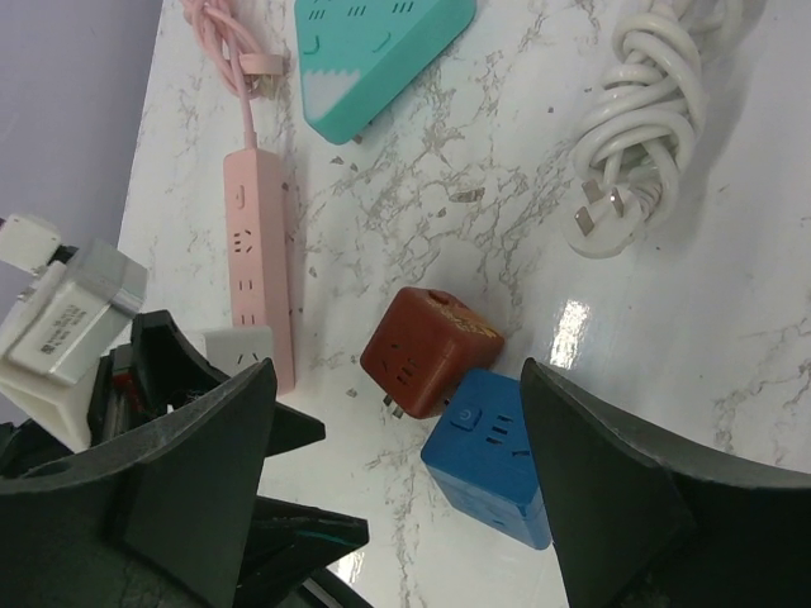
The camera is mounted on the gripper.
Q: If the pink power strip is to end up where the blue cube near (477, 455) is now, must it go right or left in the camera view?
A: right
Q: If the robot turns its camera a little to the right, does the pink power strip move toward the middle of the view?
A: no
Q: With one ping from a sonar on the camera, would it pick up the echo off the pink power strip before the one off the blue cube near (477, 455)?
A: no
